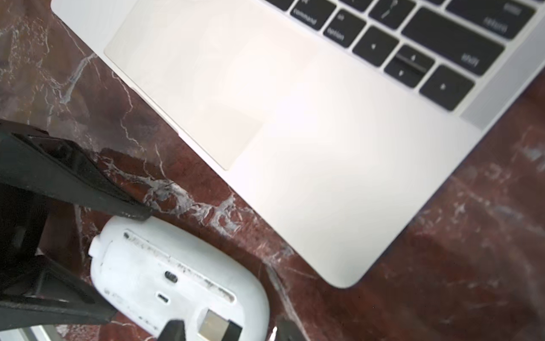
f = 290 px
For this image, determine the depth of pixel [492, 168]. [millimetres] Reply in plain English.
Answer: Pixel [492, 168] sits 149 millimetres from the camera.
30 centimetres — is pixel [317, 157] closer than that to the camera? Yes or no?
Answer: yes
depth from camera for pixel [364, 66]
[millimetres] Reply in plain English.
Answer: Looking through the camera, pixel [364, 66] is about 159 millimetres away.
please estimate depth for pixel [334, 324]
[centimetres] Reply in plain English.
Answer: From the viewpoint of this photo, pixel [334, 324] is 15.3 centimetres away.
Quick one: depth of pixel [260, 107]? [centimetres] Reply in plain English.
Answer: The camera is separated from pixel [260, 107] by 16.8 centimetres.
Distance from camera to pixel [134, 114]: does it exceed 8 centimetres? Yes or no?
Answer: yes
